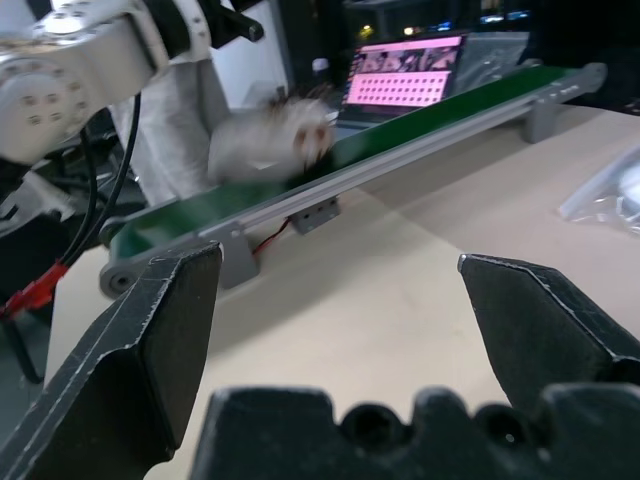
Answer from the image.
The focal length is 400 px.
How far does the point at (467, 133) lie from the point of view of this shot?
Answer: 0.493 meters
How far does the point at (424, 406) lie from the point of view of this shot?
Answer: 0.051 meters
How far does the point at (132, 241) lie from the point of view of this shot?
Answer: 0.380 meters
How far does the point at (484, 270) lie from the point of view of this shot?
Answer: 0.094 meters
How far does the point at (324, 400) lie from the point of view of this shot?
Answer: 0.050 meters
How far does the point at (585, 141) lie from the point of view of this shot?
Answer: 0.484 meters
